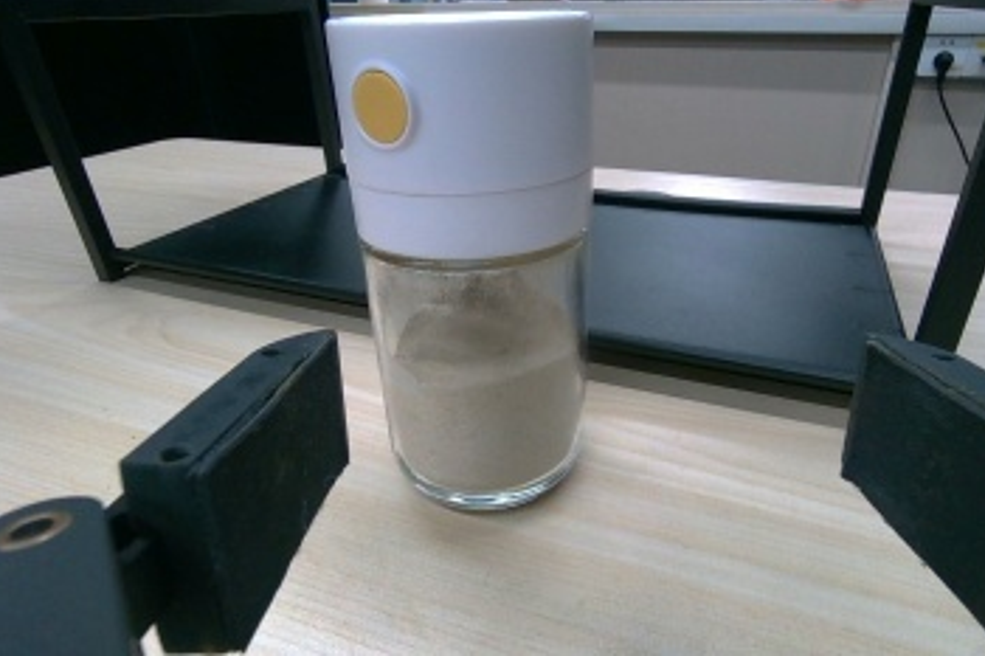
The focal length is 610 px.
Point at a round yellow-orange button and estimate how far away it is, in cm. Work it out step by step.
Location: (378, 108)
Edges: (381, 71), (381, 142)
Size in the image = 142 - 71 = 71 px
True size ≈ 1.3 cm
Depth = focal length · true size / size in the image = 610 · 1.3 / 71 = 11.2 cm
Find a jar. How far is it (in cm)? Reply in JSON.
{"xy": [471, 263], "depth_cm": 13.3}
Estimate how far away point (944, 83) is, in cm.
129.5
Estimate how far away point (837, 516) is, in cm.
17.7
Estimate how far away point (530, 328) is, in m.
0.15
